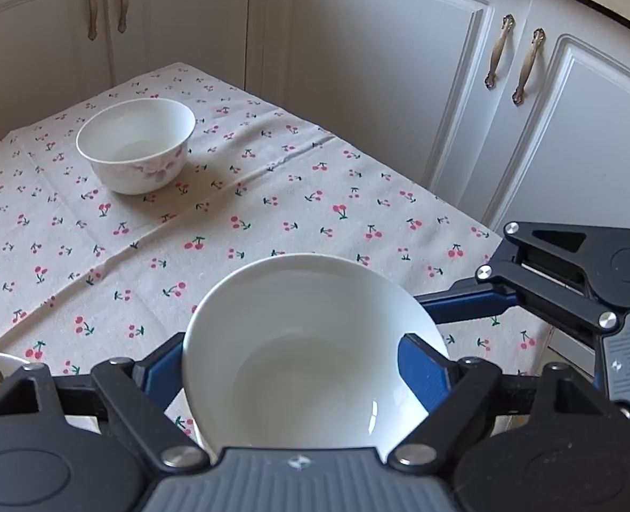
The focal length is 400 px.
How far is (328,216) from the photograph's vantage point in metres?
0.34

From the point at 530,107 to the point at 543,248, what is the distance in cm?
55.6

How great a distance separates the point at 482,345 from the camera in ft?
0.88

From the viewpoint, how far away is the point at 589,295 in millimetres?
131

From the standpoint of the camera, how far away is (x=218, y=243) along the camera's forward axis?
0.31 m

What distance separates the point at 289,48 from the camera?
2.792ft

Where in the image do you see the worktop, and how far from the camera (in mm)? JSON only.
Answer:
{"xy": [37, 234], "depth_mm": 290}

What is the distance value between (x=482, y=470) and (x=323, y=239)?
10.82 inches

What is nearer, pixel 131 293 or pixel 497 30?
pixel 131 293

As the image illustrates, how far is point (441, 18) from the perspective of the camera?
0.59 metres

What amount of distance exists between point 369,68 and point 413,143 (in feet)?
0.60

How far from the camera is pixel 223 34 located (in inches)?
33.06

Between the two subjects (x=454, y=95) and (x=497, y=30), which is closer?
(x=497, y=30)

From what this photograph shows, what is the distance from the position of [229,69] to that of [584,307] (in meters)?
1.00

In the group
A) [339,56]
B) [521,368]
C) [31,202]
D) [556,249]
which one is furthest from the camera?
[339,56]

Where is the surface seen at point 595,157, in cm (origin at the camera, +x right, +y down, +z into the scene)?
(47.2, -16.1, 52.9)

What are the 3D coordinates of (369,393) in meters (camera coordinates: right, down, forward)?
(0.025, 0.061, 0.169)

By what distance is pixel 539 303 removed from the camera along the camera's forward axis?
144 mm
